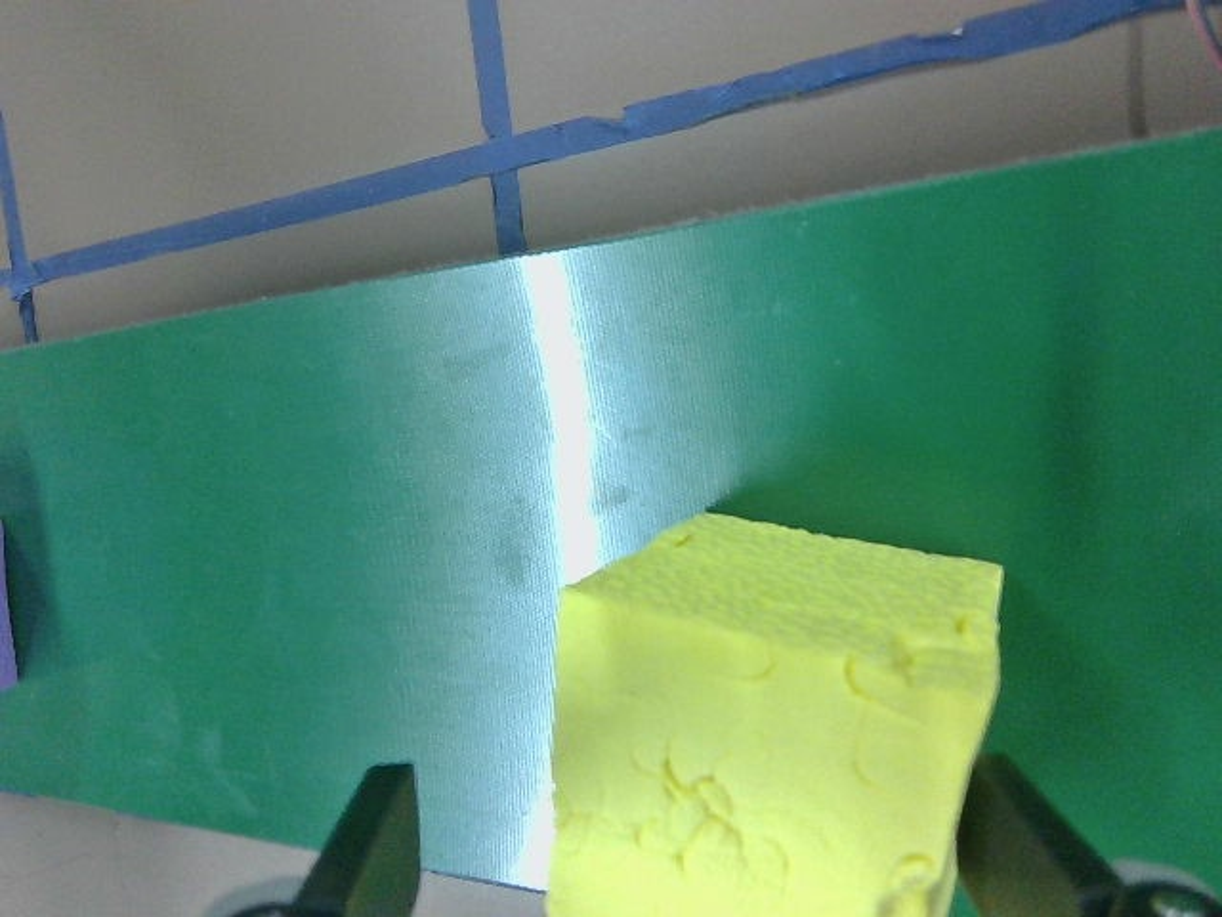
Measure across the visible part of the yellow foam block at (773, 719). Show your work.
True size ≈ 5.9 cm
Edge pixels: (556, 712), (984, 727)
Size in the image = sqrt((984 - 556)^2 + (727 - 712)^2) = 428 px
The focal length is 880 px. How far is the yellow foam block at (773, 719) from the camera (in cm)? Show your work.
Distance from the camera = focal length * true size / size in the image = 880 * 5.9 / 428 = 12.1 cm
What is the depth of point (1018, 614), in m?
0.159
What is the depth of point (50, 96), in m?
0.349
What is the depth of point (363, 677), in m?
0.229
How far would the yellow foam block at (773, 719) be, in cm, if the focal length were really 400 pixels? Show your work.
Distance from the camera = focal length * true size / size in the image = 400 * 5.9 / 428 = 5.5 cm
